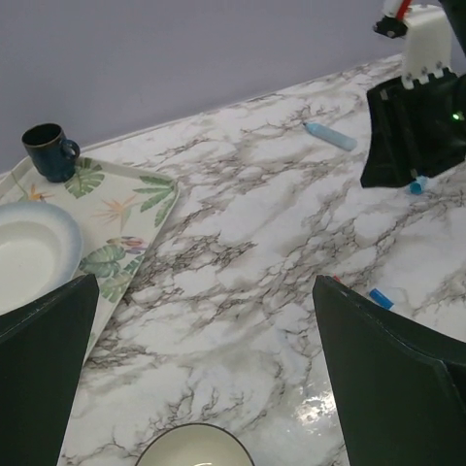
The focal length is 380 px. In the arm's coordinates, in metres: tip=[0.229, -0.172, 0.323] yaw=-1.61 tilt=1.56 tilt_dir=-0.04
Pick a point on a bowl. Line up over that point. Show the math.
Bowl: at (192, 444)
Where the gripper would land: (231, 433)
Error right in the image ≈ -0.038 m
Error up in the image ≈ -0.004 m
Image right, in the arm's axes = (cos(yaw), sin(yaw)) = (cos(-1.61), sin(-1.61)) = (-0.039, -0.999)
Image up, in the arm's axes = (-sin(yaw), cos(yaw)) = (0.999, -0.039)
Move = error right * image right + error up * image up = -0.038 * (-0.039, -0.999) + (-0.004) * (0.999, -0.039) = (-0.003, 0.038) m
Goal = tip + move = (0.229, -0.172) + (-0.003, 0.038) = (0.226, -0.134) m
Length of the move = sqrt((-0.003)^2 + 0.038^2) = 0.038 m
Lined up already (within 0.02 m)? 0.038 >= 0.02, so no
